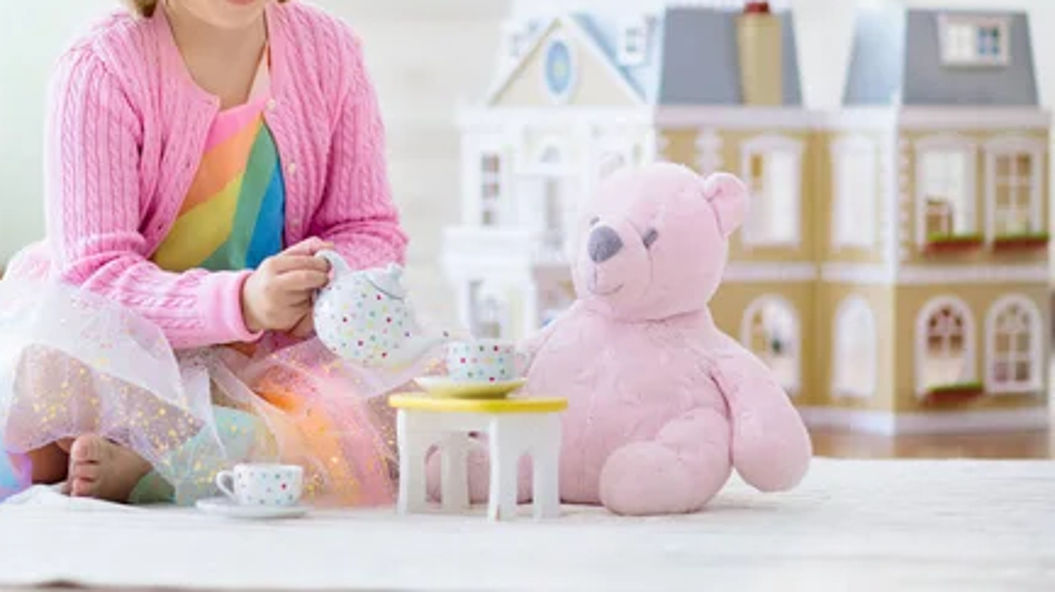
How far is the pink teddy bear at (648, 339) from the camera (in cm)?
279.1
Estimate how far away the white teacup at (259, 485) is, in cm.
266.9
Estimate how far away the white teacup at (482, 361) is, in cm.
267.5
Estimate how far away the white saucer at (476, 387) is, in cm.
267.0
